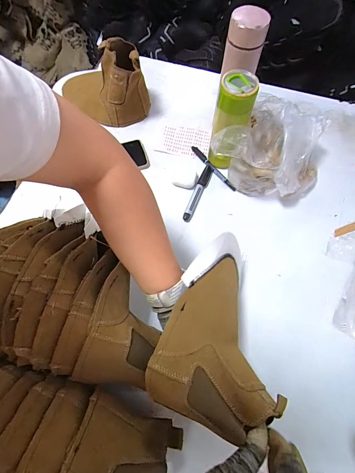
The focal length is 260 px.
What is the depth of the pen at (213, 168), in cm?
57.9
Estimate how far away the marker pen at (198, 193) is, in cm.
55.0
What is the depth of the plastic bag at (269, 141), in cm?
53.2
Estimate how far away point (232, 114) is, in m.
0.483
